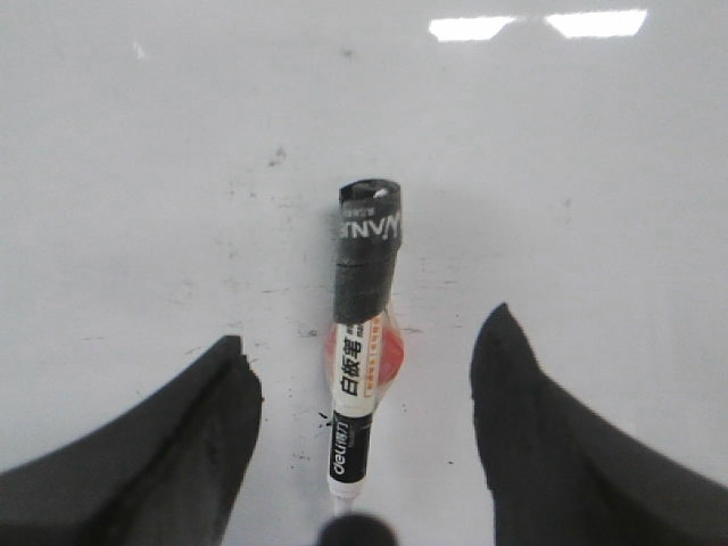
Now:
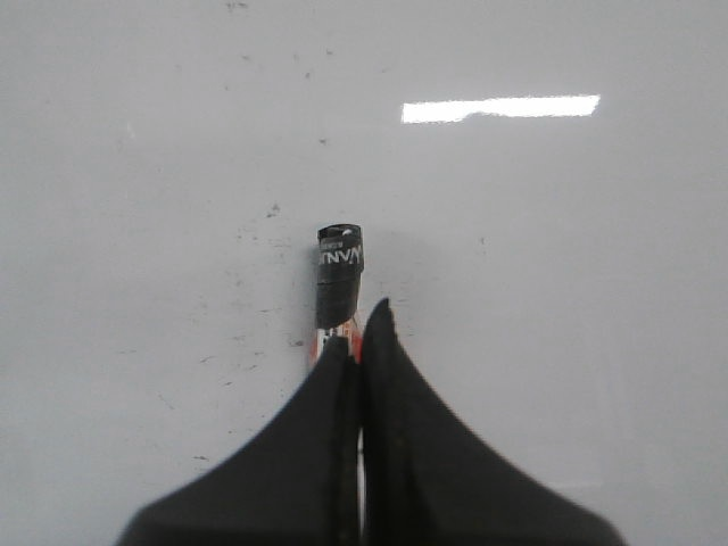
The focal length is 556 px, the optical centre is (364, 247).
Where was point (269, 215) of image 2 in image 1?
[271, 163]
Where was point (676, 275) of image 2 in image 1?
out of view
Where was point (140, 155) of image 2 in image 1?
[89, 76]
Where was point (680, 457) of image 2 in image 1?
out of view
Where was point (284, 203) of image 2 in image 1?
[292, 147]
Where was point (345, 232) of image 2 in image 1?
[378, 193]
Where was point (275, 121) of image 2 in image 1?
[279, 27]
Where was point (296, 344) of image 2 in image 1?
[308, 334]
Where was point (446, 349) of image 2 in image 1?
hidden
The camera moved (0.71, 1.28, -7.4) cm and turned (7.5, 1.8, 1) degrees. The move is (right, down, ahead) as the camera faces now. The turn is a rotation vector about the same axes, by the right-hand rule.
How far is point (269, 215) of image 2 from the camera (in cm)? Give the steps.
Same point in image 1: (271, 163)
Lens distortion: small
Corrected for the turn = (271, 163) rotated by (-7.5, -1.8, -1) degrees = (253, 238)
Shift in y = 238 − 215 = 23 px
Pixels from centre = 238 − 247 = -9 px
Depth = (focal length × move down − pixels from centre × move ahead) ÷ shift = (556 × 1.28 − (-9) × (-7.4)) ÷ 23 = (711.68 − 66.6) ÷ 23 = 645.08 ÷ 23 = 28.0 cm
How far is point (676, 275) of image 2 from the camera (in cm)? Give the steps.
Same point in image 1: out of view, so can't triangulate
Depth by eye ≈ 27.9 cm
